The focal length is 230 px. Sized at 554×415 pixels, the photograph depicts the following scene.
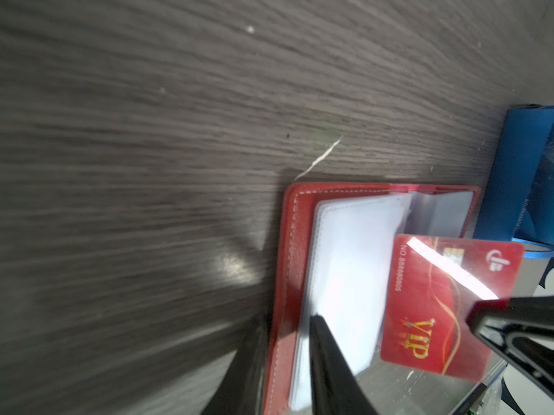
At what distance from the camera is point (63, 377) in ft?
0.215

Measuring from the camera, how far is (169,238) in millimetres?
68

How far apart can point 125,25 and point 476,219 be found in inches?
9.77

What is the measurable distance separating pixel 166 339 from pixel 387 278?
0.345 feet

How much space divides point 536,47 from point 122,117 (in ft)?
0.818

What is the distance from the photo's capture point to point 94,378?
0.229 ft

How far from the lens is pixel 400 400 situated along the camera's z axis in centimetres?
22.5

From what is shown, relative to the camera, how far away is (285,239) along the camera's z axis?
87 millimetres

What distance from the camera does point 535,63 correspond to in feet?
0.518

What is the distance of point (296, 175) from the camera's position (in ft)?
0.273

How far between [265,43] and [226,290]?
0.245 ft

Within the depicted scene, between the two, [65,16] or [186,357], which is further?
[186,357]

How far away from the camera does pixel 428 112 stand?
0.110 metres

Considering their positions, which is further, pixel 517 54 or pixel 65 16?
pixel 517 54

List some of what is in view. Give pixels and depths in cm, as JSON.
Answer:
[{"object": "blue rack", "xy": [514, 172], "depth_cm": 16.5}, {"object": "red VIP credit card", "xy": [442, 305], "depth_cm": 11.5}]

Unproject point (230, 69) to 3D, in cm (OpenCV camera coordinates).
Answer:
(-1.2, -3.5, 6.1)

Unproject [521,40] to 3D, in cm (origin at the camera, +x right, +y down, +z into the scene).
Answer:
(15.2, -9.7, 13.7)

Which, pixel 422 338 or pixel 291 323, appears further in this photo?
pixel 422 338
